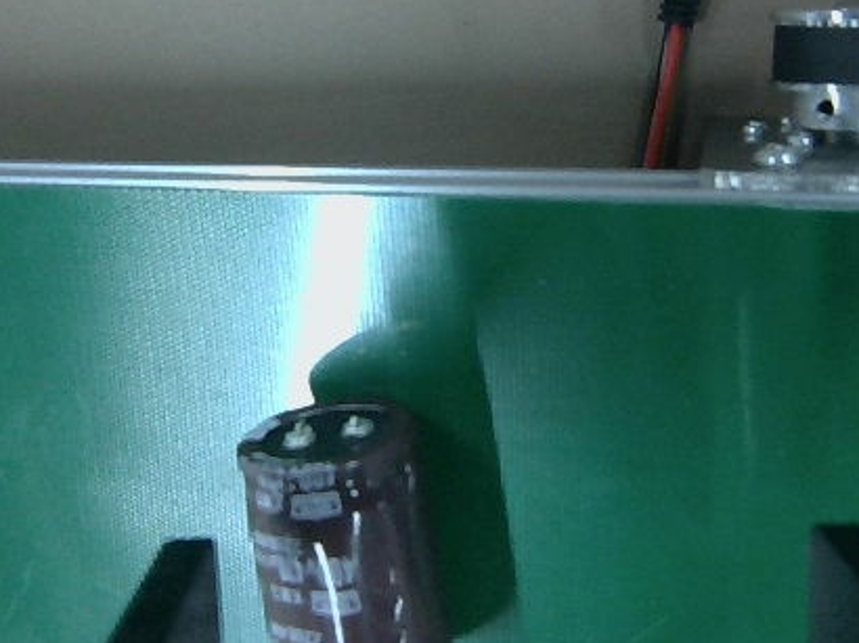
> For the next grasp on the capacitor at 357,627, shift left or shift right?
left
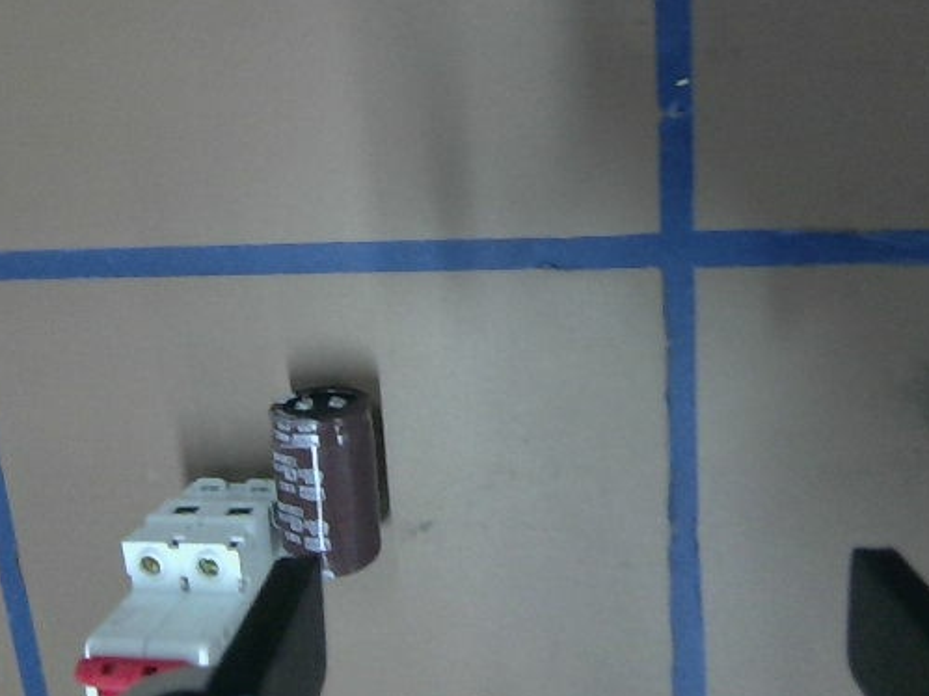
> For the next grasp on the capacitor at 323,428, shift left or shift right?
left
